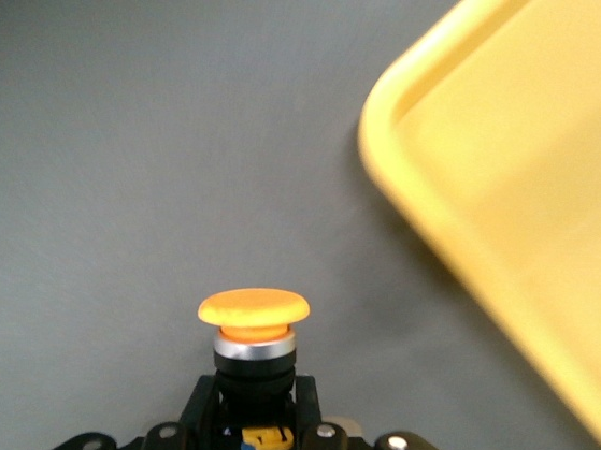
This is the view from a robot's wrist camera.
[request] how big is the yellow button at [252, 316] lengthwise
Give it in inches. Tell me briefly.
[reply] Lengthwise, the yellow button at [252, 316] comes in at around 1.5 inches.
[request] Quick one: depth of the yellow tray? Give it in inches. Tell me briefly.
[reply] Along the camera's viewing axis, the yellow tray is 9.3 inches out.
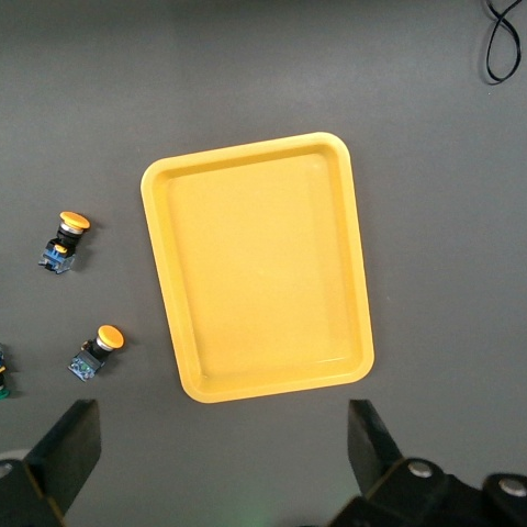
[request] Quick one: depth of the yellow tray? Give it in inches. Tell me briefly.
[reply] Along the camera's viewing axis, the yellow tray is 22.3 inches out.
